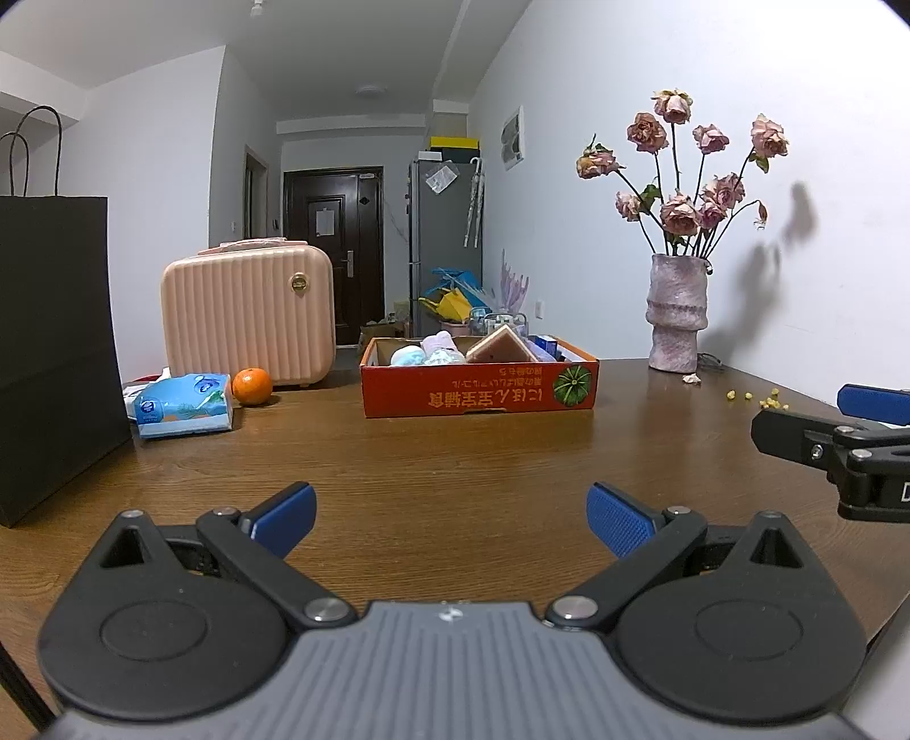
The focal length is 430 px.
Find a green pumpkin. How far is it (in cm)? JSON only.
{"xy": [573, 386], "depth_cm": 57.2}
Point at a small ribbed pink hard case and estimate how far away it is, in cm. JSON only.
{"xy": [248, 316], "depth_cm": 62.6}
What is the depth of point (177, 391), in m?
0.478
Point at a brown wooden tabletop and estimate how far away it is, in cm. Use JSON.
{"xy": [455, 455], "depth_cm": 44.7}
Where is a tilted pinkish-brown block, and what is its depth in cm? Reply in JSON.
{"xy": [504, 347], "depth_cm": 54.9}
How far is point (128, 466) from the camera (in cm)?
38.2
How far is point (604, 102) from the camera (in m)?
1.247
